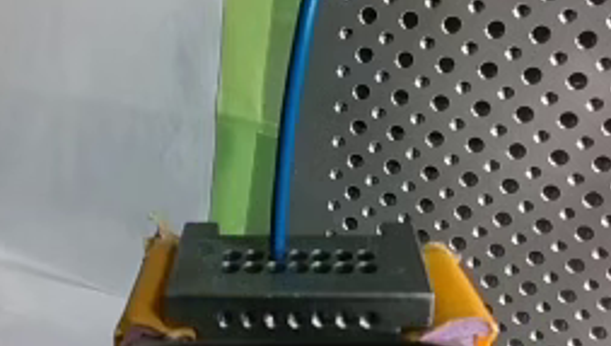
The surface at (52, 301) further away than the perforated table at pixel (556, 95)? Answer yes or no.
yes
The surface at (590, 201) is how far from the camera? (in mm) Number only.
375
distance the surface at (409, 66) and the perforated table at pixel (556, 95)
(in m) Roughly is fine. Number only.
0.07
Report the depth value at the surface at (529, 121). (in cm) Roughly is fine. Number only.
36
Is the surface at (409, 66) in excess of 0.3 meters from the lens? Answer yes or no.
yes
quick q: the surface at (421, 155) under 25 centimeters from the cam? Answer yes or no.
no
